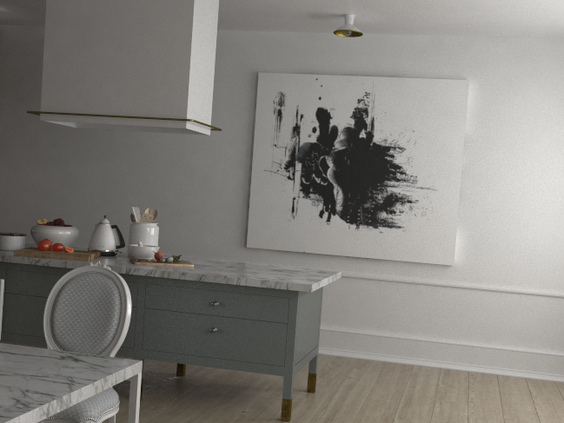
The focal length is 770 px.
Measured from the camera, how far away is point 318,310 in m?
4.45

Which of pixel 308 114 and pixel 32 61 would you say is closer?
pixel 308 114

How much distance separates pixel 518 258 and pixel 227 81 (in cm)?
252

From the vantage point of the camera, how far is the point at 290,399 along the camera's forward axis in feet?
12.8

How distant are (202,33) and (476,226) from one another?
2387mm

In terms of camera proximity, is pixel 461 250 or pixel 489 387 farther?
pixel 461 250

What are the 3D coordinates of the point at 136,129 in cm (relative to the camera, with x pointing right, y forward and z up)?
(-90, 480, 50)

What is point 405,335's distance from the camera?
220 inches

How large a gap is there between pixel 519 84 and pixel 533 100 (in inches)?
5.8

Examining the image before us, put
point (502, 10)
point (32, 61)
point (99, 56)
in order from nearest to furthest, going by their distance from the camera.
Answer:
1. point (99, 56)
2. point (502, 10)
3. point (32, 61)

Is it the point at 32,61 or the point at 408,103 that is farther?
the point at 32,61

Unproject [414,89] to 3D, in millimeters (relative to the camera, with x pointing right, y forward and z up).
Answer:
(953, 5539, 876)

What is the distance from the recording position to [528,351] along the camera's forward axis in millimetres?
5362

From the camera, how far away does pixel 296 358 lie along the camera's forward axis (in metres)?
3.96

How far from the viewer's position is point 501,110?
5.43 meters

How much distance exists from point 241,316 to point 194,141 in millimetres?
2349

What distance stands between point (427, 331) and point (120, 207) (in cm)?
257

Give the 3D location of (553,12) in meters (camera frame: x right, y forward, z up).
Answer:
(1.64, 4.68, 1.20)

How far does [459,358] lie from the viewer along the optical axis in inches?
216

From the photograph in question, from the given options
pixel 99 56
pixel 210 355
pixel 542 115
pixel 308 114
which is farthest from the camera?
pixel 308 114

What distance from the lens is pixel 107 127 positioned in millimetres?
4848

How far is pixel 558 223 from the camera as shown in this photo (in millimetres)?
5338

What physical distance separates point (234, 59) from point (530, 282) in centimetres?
273
